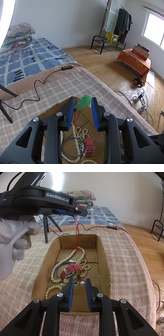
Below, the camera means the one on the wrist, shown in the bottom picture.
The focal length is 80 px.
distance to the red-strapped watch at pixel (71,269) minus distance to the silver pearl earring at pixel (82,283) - 4.4 centimetres
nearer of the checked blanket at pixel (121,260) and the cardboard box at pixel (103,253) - the cardboard box
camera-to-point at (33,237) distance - 47.6 centimetres
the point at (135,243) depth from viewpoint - 90.6 centimetres
